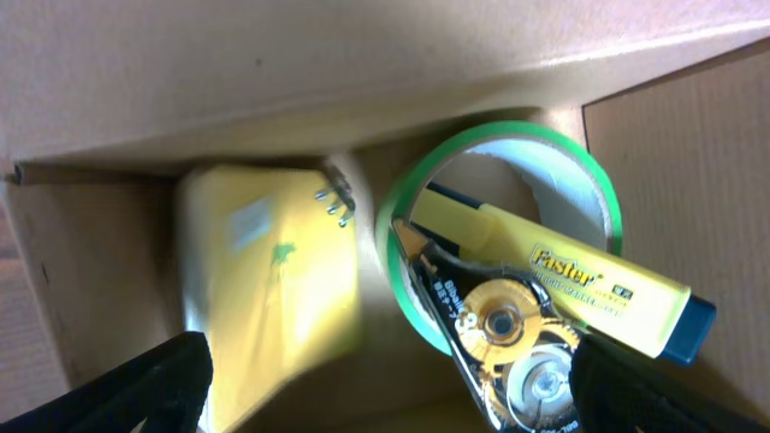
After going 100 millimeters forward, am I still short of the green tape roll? nope
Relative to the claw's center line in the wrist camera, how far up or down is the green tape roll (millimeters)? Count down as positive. -40
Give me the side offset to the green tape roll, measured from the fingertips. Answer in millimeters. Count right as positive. 37
